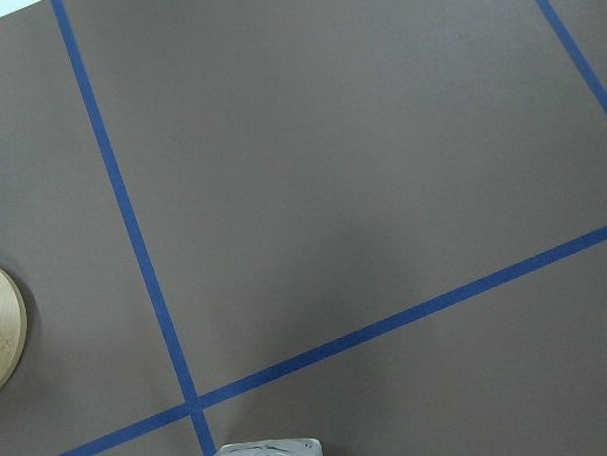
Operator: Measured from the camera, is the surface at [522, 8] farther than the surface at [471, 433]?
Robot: yes
